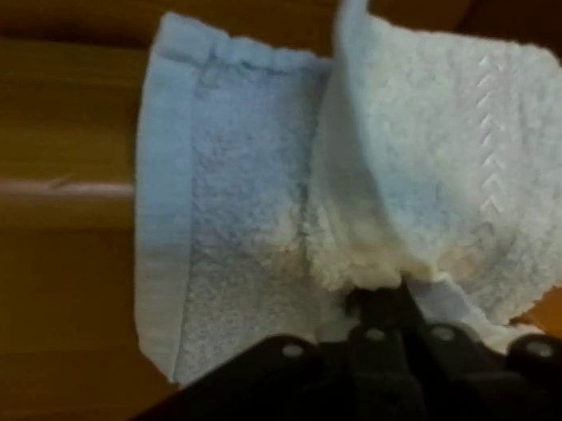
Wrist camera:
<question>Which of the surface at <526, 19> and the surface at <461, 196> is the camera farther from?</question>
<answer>the surface at <526, 19></answer>
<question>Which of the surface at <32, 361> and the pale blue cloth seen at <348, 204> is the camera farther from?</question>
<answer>the surface at <32, 361></answer>
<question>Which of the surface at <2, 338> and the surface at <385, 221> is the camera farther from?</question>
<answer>the surface at <2, 338></answer>
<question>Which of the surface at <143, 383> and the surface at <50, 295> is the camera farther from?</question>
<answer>the surface at <143, 383></answer>
